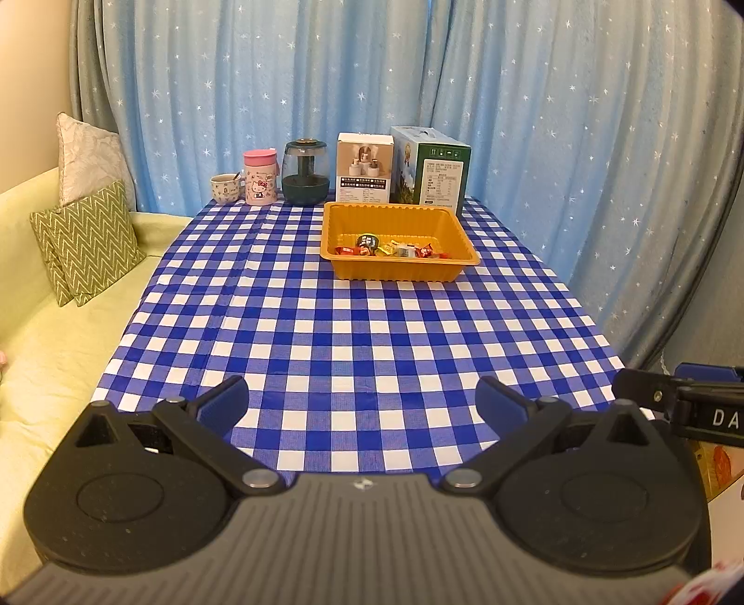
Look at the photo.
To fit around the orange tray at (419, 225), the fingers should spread twenty-seven centimetres.
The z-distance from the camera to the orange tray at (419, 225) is seventy-four centimetres.
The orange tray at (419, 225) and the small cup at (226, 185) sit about fifty-two centimetres from each other.
